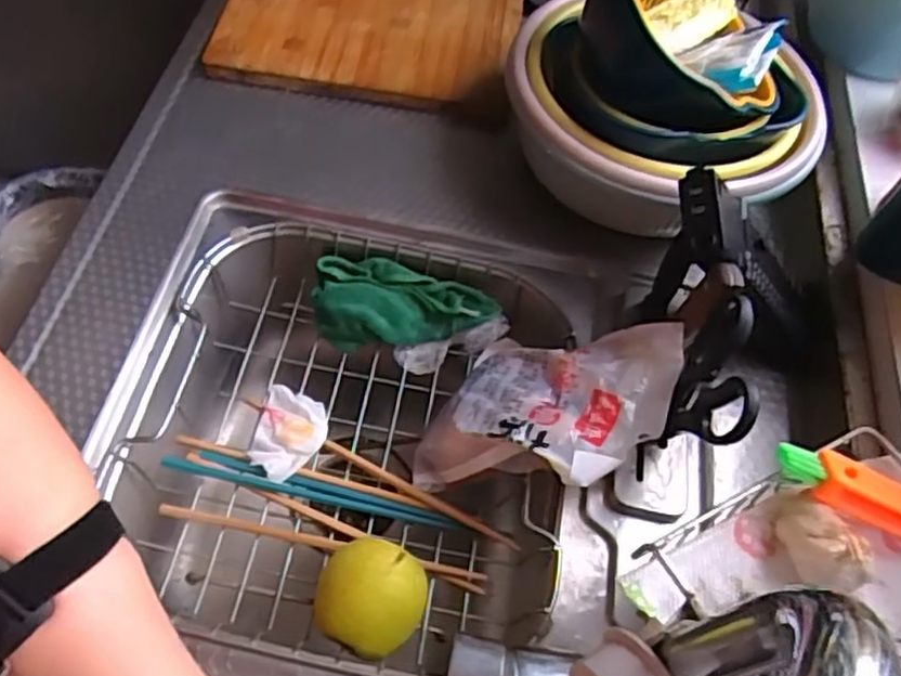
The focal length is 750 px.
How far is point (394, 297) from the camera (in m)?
0.611
